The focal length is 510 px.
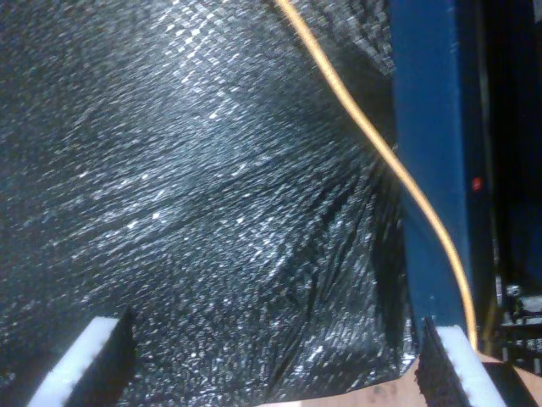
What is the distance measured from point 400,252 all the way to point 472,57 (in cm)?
18.1

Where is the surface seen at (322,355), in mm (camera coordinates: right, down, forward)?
(35, 120, 406)

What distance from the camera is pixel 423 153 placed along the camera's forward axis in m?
0.441

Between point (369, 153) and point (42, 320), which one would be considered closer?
point (42, 320)

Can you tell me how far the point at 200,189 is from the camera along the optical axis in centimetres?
40.8

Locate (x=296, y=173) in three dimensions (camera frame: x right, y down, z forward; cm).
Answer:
(1.6, -2.3, 41.8)

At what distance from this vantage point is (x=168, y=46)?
41.3 cm

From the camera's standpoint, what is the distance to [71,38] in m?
0.404

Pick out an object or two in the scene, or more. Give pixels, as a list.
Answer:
- cable (373, 140)

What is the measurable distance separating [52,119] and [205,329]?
199 mm

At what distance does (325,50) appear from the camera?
1.410 feet

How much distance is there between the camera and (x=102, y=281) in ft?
1.292

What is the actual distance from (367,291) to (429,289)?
0.053m

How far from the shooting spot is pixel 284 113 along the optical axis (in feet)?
1.383

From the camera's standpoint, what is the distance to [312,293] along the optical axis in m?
0.408

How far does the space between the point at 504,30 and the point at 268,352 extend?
0.331 meters

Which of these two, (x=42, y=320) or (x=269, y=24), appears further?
(x=269, y=24)
